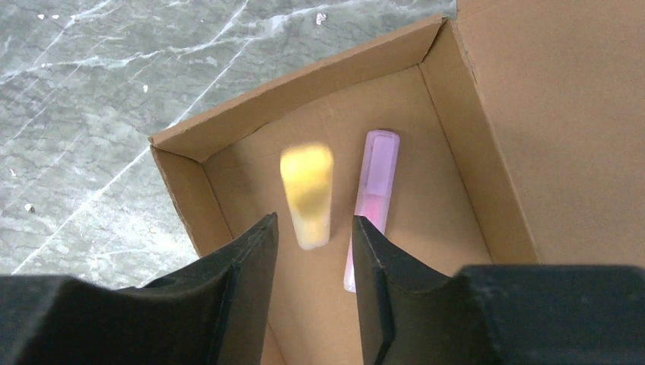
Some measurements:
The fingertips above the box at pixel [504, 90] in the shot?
no
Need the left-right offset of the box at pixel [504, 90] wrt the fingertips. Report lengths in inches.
4.1 right
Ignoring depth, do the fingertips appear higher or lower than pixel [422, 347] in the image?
higher
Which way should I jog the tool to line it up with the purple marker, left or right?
right
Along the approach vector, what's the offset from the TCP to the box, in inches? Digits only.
3.0
